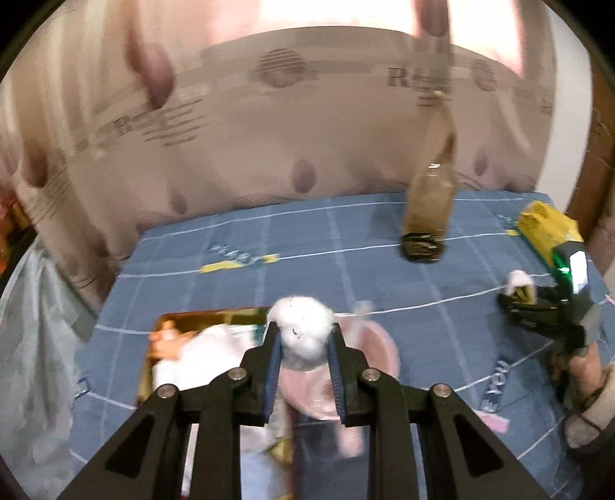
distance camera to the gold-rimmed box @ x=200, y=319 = 26.8 cm
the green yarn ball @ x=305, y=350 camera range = no green yarn ball visible
